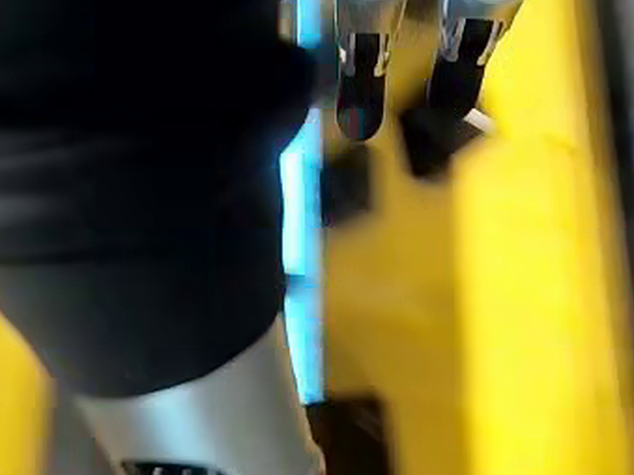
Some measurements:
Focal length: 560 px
Q1. Okay, the spot at pixel (601, 425) versus the spot at pixel (479, 367): which one's closer to the camera? Answer in a sentence.
A1. Comparing the spot at pixel (601, 425) and the spot at pixel (479, 367), the smaller distance from the camera belongs to the spot at pixel (601, 425).

Q2. Looking at this photo, what's the depth of the spot at pixel (133, 210), in centimeters? Answer in a sentence.
A2. The spot at pixel (133, 210) is at a depth of 6 centimeters.

Q3. Please tell me the depth of the spot at pixel (92, 348) as seen from the camera. Report lengths in centimeters. Answer in a sentence.
A3. The z-distance from the camera to the spot at pixel (92, 348) is 7 centimeters.

Q4. The spot at pixel (214, 223): less than 2.8 centimeters from camera?
A4. nope

Q5. Along the viewing direction, how far away is the spot at pixel (217, 245), in centimeters? Answer in a sentence.
A5. Along the camera's viewing axis, the spot at pixel (217, 245) is 7 centimeters out.

Q6. distance from camera to the spot at pixel (277, 419), in centimeters? Answer in a sentence.
A6. The spot at pixel (277, 419) appears at a camera distance of 9 centimeters.

Q7. need distance the spot at pixel (479, 367) to the spot at pixel (217, 245)
Report lengths in centimeters. Answer in a sentence.
A7. From the spot at pixel (479, 367) to the spot at pixel (217, 245) it is 57 centimeters.

